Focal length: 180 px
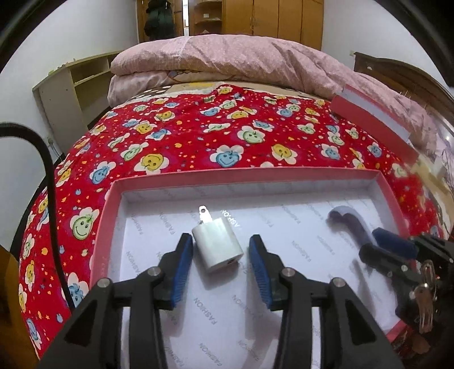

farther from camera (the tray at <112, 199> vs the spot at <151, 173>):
the spot at <151, 173>
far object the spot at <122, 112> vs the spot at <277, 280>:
the spot at <122, 112>
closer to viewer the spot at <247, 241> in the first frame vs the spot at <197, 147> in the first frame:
the spot at <247, 241> in the first frame
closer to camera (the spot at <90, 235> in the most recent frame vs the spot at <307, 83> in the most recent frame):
the spot at <90, 235> in the most recent frame
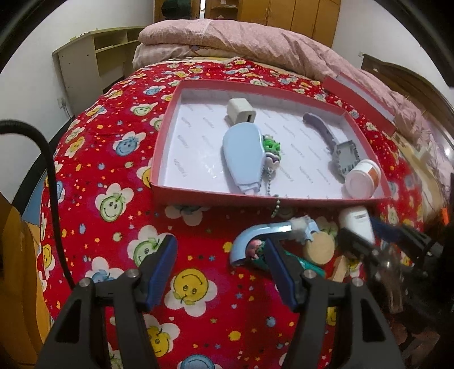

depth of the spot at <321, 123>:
21.0 cm
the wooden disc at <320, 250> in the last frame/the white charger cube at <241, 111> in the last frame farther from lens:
the white charger cube
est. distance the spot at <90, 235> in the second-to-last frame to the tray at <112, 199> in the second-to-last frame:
5.2 cm
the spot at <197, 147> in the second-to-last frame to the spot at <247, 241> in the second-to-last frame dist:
13.0 cm
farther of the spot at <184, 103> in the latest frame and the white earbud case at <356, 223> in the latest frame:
the spot at <184, 103> in the latest frame
